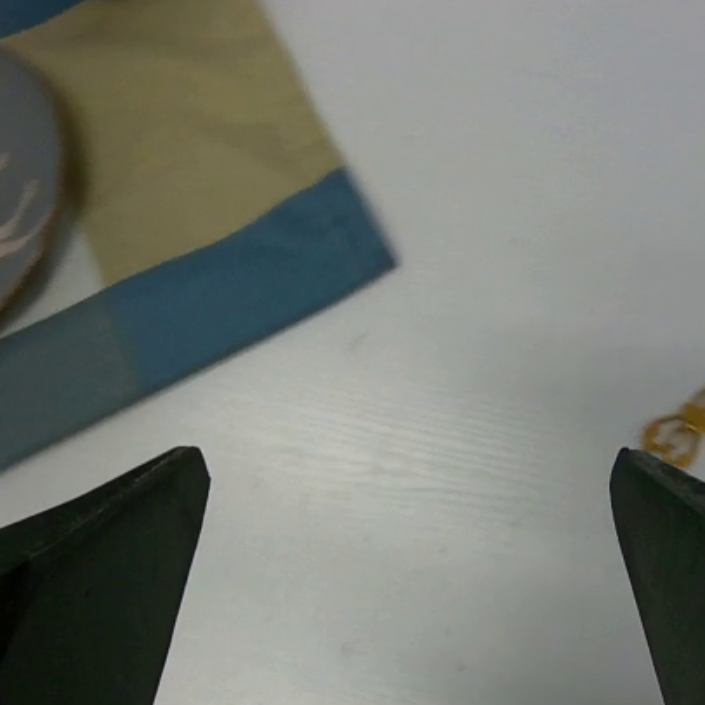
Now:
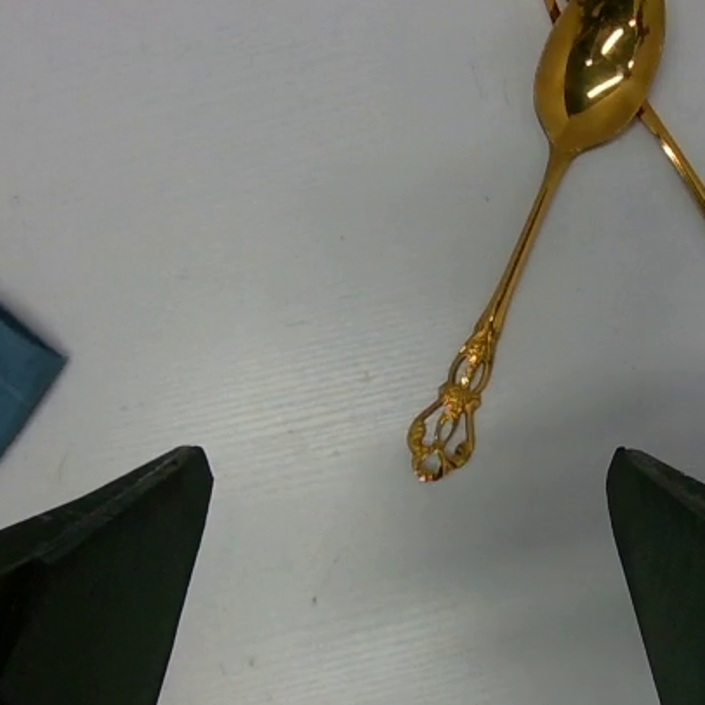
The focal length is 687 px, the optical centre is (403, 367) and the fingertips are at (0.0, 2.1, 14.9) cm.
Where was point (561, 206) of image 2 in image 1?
out of view
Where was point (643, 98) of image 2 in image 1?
out of view
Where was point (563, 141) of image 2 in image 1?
out of view
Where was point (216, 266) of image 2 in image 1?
[544, 247]
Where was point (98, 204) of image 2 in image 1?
[474, 170]
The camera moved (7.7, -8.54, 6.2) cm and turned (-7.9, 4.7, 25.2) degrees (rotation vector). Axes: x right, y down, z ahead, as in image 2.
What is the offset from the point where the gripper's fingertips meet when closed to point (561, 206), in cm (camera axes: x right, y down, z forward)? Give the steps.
Same point in image 1: out of view, so can't triangulate
Depth by eye ≈ 26.5 cm
Right of the camera = (x - centre x) * depth / focal length = (561 - 403) * 26.5 / 687 = 6.1 cm
Down from the camera = (y - centre y) * depth / focal length = (206 - 367) * 26.5 / 687 = -6.2 cm
From the fingertips = (right, down, depth) - fingertips = (6.1, -6.2, 26.5) - (0.0, 2.1, 14.9) = (6.1, -8.3, 11.6) cm
Would closing now pinch that exact spot? no
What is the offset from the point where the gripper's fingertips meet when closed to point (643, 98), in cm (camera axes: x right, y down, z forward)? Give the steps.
Same point in image 1: out of view, so can't triangulate
Depth by eye ≈ 25.1 cm
Right of the camera = (x - centre x) * depth / focal length = (643 - 403) * 25.1 / 687 = 8.8 cm
Down from the camera = (y - centre y) * depth / focal length = (98 - 367) * 25.1 / 687 = -9.8 cm
From the fingertips = (right, down, depth) - fingertips = (8.8, -9.8, 25.1) - (0.0, 2.1, 14.9) = (8.8, -11.9, 10.2) cm
Would closing now pinch that exact spot? no
